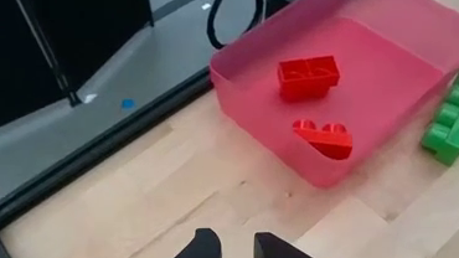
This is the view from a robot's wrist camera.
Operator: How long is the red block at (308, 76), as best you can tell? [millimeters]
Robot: Approx. 66 millimetres
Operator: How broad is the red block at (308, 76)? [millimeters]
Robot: Approx. 45 millimetres
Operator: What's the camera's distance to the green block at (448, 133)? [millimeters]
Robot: Approx. 406 millimetres
